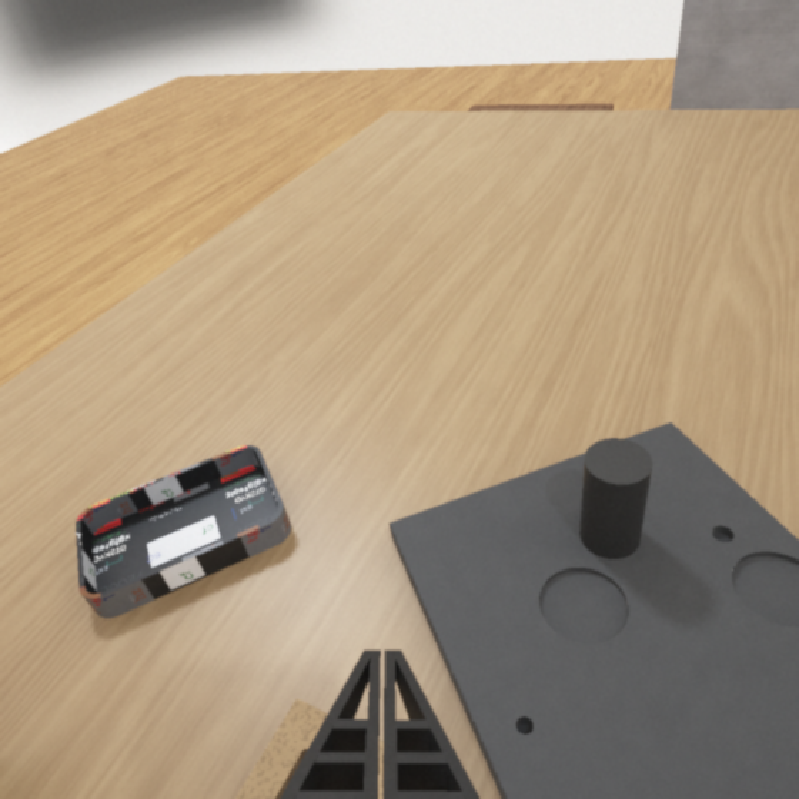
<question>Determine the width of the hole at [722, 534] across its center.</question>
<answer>roughly 0.010 m</answer>
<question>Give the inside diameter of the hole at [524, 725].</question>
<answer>roughly 0.007 m</answer>
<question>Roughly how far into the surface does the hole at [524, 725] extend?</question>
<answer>roughly 0.007 m</answer>
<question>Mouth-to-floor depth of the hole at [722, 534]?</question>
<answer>roughly 0.006 m</answer>
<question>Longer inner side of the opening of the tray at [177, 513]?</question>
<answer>roughly 0.111 m</answer>
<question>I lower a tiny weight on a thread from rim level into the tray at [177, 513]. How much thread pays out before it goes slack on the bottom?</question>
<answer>roughly 0.016 m</answer>
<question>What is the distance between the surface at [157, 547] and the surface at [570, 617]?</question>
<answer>roughly 0.240 m</answer>
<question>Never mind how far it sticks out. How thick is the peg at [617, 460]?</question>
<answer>roughly 0.030 m</answer>
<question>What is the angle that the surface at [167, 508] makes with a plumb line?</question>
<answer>roughly 89°</answer>
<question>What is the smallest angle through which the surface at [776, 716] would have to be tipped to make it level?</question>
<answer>roughly 0°</answer>
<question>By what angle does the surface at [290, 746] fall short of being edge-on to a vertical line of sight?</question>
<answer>roughly 90°</answer>
